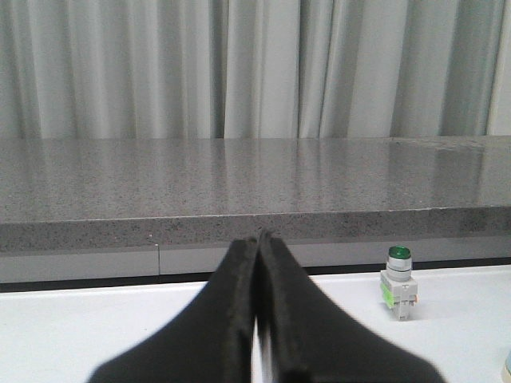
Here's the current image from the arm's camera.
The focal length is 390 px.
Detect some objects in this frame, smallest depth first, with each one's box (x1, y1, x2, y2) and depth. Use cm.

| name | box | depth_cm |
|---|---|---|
| white bottle with green cap | [380, 246, 418, 321] | 44.6 |
| gray curtain | [0, 0, 503, 138] | 106.3 |

